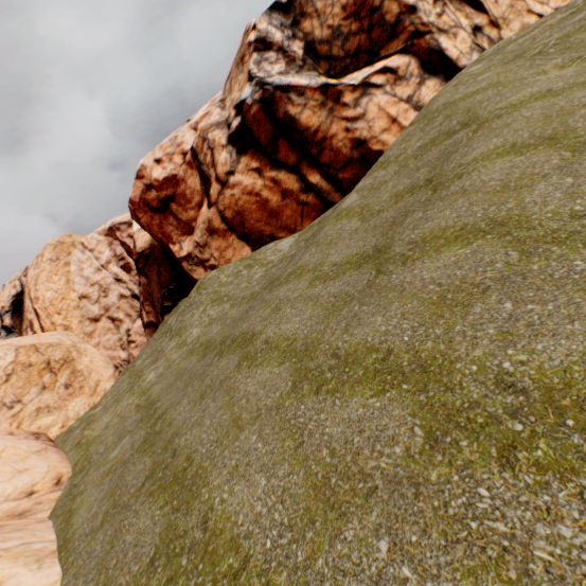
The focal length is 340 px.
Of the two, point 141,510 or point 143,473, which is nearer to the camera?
point 141,510

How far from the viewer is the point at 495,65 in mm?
14446

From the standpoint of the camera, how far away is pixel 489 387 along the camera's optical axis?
3591 millimetres

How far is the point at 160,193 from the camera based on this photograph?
26893 mm

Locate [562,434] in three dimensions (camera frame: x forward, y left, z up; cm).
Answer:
(281, -220, -115)

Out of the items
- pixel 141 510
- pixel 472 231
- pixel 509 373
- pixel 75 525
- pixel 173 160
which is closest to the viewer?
pixel 509 373

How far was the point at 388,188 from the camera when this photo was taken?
12.1 metres

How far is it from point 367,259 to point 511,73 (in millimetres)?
10423

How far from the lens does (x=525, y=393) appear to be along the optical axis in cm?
328

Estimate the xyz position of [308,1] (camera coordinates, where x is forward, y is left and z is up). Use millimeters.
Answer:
(20239, -996, 18187)

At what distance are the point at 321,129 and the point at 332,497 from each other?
19337mm

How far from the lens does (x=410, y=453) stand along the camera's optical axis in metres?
3.56

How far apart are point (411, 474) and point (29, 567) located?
28.7 feet

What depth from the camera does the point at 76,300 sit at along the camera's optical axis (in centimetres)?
5720

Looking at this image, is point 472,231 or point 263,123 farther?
point 263,123

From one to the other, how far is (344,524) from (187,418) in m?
6.28

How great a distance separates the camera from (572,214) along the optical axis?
4905mm

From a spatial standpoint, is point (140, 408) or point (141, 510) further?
point (140, 408)

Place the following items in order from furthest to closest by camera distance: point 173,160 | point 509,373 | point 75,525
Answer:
point 173,160 → point 75,525 → point 509,373

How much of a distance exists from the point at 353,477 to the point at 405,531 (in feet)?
2.70

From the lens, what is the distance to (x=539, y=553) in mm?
2339

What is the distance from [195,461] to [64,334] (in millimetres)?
30360

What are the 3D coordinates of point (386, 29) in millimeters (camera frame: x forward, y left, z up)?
(18338, -5264, 14900)
